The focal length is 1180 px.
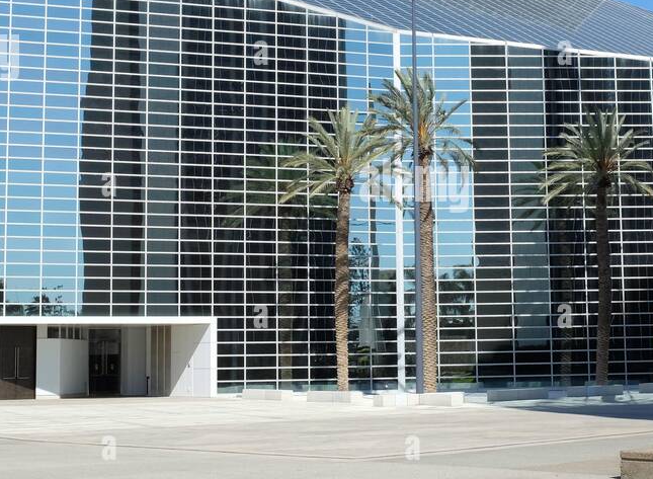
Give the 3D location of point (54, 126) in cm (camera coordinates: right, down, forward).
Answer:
(-1274, -533, 5633)

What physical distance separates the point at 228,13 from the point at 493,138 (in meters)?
14.8

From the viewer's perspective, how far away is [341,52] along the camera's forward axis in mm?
59774

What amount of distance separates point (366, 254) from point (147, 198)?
1087cm

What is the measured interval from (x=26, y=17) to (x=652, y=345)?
3466 centimetres

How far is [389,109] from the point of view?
56.7 m

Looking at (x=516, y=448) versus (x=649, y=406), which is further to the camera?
(x=649, y=406)

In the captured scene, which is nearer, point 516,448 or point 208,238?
point 516,448

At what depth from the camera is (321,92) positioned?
59.8 meters

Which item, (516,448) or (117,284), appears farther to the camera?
(117,284)

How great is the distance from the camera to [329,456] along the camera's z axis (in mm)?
21954

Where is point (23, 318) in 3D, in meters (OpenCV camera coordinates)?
(-13.73, 3.59, 54.76)

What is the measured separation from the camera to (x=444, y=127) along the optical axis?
191 ft

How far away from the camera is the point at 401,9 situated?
62.3 m

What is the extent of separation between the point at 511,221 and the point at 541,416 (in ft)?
83.1

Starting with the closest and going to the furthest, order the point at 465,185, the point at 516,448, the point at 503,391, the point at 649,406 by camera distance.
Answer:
the point at 516,448, the point at 649,406, the point at 503,391, the point at 465,185

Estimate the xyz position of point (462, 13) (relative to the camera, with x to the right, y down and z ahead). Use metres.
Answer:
(7.57, -12.61, 65.23)

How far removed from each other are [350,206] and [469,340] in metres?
8.76

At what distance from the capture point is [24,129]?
55.9m

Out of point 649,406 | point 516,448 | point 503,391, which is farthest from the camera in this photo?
point 503,391

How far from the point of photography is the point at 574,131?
59.5 metres

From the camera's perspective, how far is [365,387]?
186ft

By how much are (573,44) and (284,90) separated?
1586 cm
